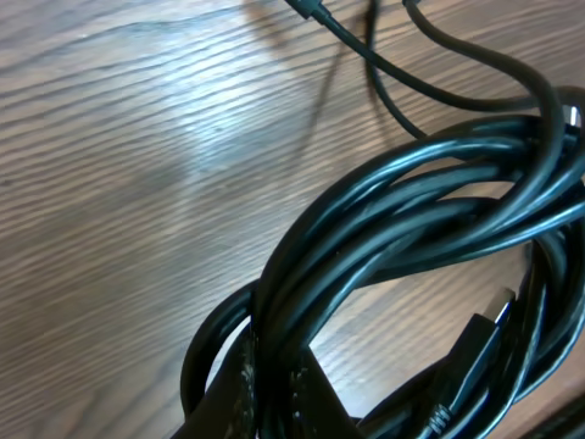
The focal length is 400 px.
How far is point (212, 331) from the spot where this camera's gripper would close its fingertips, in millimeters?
17

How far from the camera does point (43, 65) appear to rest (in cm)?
17.3

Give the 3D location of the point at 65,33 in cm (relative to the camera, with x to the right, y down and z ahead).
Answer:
(-10.3, -8.4, 17.4)

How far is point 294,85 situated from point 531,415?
1.016ft

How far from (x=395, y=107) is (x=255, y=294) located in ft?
0.567

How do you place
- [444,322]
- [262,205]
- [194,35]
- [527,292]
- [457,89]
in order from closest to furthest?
[527,292] → [194,35] → [262,205] → [457,89] → [444,322]

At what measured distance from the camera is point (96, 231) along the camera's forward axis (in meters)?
0.192

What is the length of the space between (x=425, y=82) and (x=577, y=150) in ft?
0.502

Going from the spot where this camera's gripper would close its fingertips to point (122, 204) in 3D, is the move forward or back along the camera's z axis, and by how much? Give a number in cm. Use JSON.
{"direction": "forward", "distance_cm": 9.8}

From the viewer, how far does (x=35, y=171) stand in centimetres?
17.9

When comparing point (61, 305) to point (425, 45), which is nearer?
point (61, 305)

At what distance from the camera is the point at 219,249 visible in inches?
8.39

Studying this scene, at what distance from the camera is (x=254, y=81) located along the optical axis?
0.204 metres

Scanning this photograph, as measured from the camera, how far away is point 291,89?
0.211 meters

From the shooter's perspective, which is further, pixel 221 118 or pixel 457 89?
pixel 457 89

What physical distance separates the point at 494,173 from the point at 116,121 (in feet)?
0.537

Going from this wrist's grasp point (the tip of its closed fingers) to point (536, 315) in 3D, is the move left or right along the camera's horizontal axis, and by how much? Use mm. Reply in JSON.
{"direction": "right", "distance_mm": 73}

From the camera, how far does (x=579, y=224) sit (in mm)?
108

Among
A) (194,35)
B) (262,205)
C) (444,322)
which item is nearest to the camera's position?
(194,35)

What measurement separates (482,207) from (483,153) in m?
0.014

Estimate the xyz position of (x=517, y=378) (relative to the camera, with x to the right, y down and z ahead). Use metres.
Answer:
(0.062, 0.044, 0.110)

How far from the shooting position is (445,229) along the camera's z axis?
0.326 feet

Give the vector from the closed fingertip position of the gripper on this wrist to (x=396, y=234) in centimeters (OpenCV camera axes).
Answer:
(2.9, -3.0, 0.0)

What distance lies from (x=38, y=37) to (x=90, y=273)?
111mm

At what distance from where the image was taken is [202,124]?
0.200 meters

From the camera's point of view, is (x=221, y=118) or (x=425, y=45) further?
(x=425, y=45)

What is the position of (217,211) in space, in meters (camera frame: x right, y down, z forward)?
(-0.040, -0.004, 0.209)
